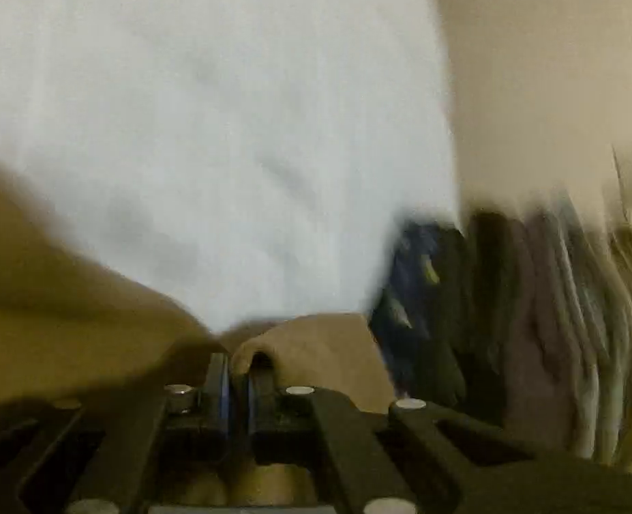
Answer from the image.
1. From this vantage point, how far off is point [388, 66]?
a: 0.457 metres b: 0.213 metres c: 0.983 metres d: 0.099 metres
a
2. what is distance of point [513, 395] to the camera
a: 0.323 metres b: 0.615 metres c: 0.169 metres
a
3. Checking: how far is point [386, 223] from point [127, 438]?
a: 0.687 metres b: 0.149 metres c: 0.320 metres d: 1.473 metres
c
